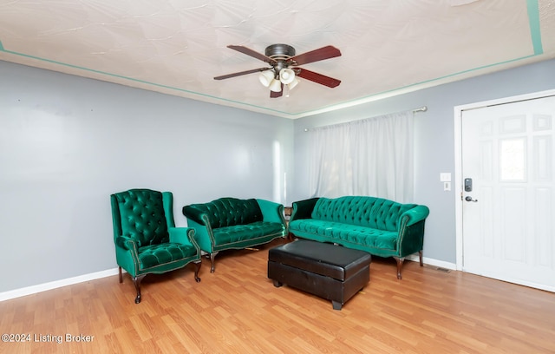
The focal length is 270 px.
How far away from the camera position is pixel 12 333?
2.23m

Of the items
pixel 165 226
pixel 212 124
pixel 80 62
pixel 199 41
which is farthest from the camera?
pixel 212 124

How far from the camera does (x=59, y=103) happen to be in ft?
10.4

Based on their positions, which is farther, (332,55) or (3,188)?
(3,188)

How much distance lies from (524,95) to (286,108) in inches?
132

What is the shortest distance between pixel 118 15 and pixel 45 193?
228 cm

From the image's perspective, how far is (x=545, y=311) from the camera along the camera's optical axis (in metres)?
2.49

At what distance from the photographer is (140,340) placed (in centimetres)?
210

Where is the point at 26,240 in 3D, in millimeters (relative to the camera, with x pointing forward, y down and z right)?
(2949, 706, -2781)

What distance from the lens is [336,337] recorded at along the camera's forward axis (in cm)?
213

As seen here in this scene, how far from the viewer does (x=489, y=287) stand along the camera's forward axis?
9.94ft

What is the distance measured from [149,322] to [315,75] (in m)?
2.73

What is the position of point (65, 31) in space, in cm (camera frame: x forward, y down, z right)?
(227, -124, -180)

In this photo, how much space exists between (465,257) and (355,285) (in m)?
1.89

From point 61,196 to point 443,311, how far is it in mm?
4307

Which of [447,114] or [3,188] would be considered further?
[447,114]

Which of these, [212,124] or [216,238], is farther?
[212,124]

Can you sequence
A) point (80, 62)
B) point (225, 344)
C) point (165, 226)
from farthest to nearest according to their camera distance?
1. point (165, 226)
2. point (80, 62)
3. point (225, 344)

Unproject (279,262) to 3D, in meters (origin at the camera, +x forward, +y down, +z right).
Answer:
(3.01, 0.97, 0.02)

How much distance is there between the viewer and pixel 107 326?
90.7 inches

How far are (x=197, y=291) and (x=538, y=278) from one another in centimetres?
385

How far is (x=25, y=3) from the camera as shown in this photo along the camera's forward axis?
1888mm

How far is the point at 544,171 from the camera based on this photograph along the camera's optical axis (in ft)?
9.68
